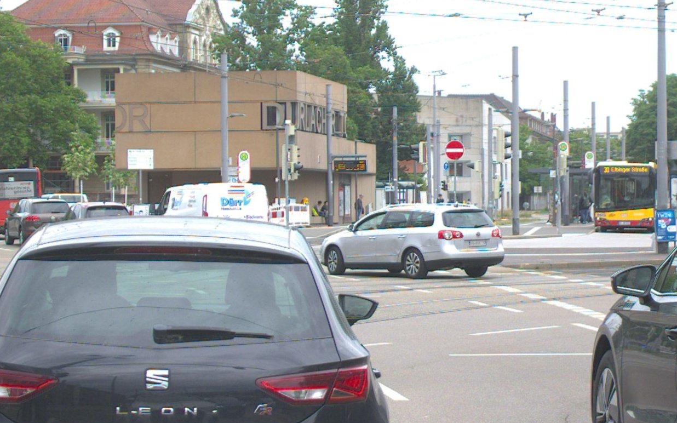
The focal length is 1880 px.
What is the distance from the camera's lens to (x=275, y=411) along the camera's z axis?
6381 mm

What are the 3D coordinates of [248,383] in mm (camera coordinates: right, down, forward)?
(-305, 580, 6386)

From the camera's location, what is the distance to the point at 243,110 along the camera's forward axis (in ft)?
241

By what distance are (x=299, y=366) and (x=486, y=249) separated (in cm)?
3068

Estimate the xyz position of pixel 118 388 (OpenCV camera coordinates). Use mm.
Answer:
(-744, 596, 6349)

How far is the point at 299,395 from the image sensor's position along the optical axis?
251 inches

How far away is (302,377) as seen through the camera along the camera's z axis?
20.9 feet

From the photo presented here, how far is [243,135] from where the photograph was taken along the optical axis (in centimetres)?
7360

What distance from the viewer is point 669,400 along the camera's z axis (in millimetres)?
9009

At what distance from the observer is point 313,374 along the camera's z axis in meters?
6.43

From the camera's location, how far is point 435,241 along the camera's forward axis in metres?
37.3

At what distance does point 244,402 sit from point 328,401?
0.97 feet

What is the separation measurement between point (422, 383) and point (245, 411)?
950 centimetres

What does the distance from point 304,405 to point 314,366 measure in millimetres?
150

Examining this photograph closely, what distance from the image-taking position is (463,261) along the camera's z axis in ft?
121

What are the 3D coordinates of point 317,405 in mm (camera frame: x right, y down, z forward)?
(-72, 660, 6425)

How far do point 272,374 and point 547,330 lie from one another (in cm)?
1561
